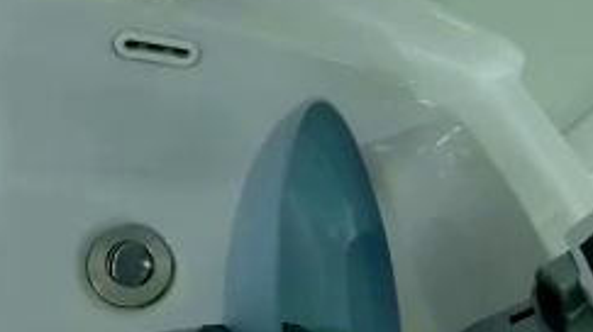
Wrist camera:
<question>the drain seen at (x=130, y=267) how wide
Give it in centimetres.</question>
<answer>approx. 6.3 centimetres</answer>
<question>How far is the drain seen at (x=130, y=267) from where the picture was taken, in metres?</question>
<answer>approx. 0.250 metres</answer>
